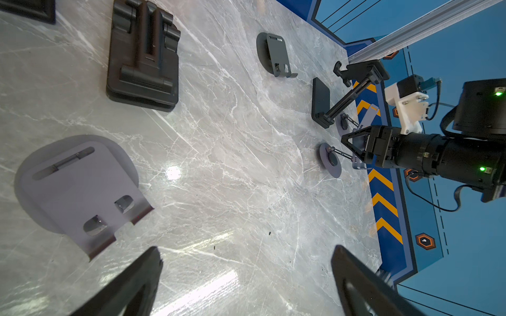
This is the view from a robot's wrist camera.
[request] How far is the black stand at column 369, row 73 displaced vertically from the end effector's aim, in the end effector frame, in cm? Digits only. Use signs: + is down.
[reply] -6.5
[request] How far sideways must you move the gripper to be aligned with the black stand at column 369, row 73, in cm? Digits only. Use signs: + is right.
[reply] +25.2
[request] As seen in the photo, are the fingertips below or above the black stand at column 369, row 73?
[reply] below
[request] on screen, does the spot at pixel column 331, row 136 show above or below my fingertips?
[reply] above
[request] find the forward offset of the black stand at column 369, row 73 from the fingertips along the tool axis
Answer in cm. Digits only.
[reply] 33.3
